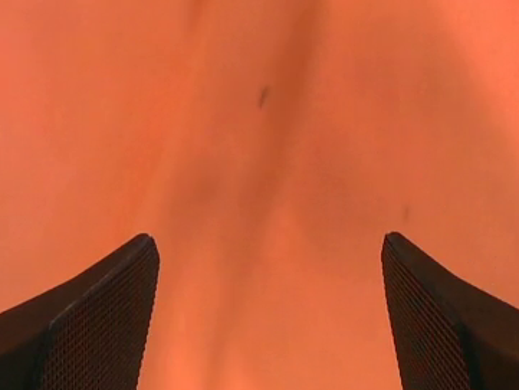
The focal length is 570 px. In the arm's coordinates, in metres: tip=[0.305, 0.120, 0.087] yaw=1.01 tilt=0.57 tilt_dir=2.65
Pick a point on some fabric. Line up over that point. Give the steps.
Fabric: pixel (266, 48)
Spot straight below the gripper: (281, 174)
Gap right in the picture ≈ -0.004 m
Gap up in the picture ≈ 0.046 m
Picture right, in the arm's axes = (cos(yaw), sin(yaw)) = (cos(1.01), sin(1.01)) = (0.532, 0.847)
Picture up, in the arm's axes = (-sin(yaw), cos(yaw)) = (-0.847, 0.532)
Move = gap right × picture right + gap up × picture up = -0.004 × (0.532, 0.847) + 0.046 × (-0.847, 0.532) = (-0.041, 0.021) m
Target = tip + move = (0.305, 0.120) + (-0.041, 0.021) = (0.264, 0.141) m
Distance to move = √((-0.041)² + 0.021²) = 0.046 m
Already lined up (within 0.02 m)? 0.046 ≥ 0.02, so no
